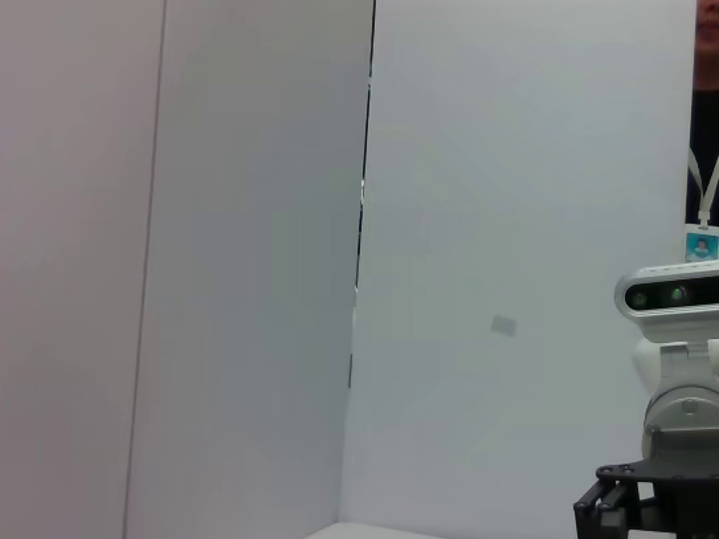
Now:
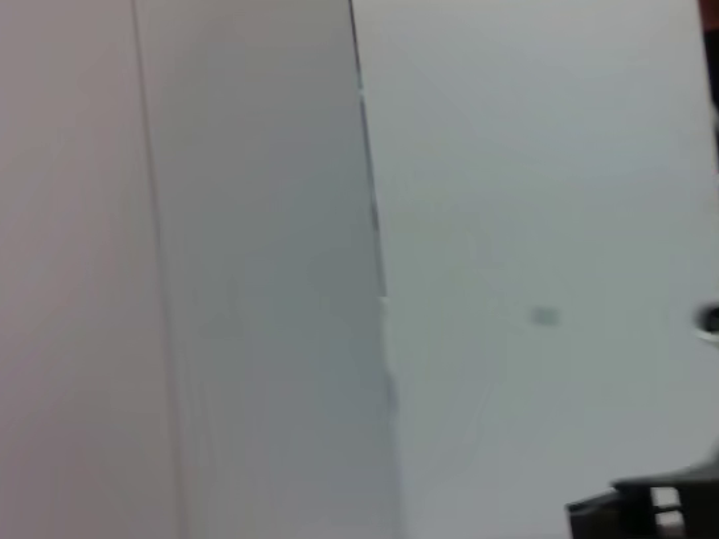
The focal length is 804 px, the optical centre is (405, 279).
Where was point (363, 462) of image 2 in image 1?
[311, 433]
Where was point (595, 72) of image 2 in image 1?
[589, 106]
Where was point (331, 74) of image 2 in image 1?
[344, 65]
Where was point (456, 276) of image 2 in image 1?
[429, 274]
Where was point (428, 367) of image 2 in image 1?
[388, 356]
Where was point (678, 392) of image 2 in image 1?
[615, 417]
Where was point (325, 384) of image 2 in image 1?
[287, 352]
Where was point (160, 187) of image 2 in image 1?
[164, 139]
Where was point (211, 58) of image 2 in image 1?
[232, 30]
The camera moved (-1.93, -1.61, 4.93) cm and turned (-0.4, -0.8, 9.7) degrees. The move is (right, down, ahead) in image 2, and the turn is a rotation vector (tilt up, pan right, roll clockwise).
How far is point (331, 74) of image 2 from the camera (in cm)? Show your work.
Same point in image 1: (344, 65)
Lens distortion: small
Without the rotation = (344, 65) rotated by (0.4, 0.8, -9.7) degrees = (319, 72)
Shift in x = 319 - 331 = -12 px
Pixels from centre = 319 - 405 = -86 px
Depth = (focal length * move right - pixels from centre * move ahead) / shift = (804 * (-1.93) - (-86) * 4.93) / (-12) = (-1551.72 - (-423.98)) / (-12) = -1127.74 / (-12) = 94.0 cm
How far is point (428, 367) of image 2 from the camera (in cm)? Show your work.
Same point in image 1: (388, 356)
Lens distortion: small
Without the rotation = (388, 356) rotated by (0.4, 0.8, -9.7) degrees = (412, 351)
Shift in x = 412 - 428 = -16 px
Pixels from centre = 412 - 405 = 7 px
Depth = (focal length * move right - pixels from centre * move ahead) / shift = (804 * (-1.93) - 7 * 4.93) / (-16) = (-1551.72 - 34.51) / (-16) = -1586.23 / (-16) = 99.1 cm
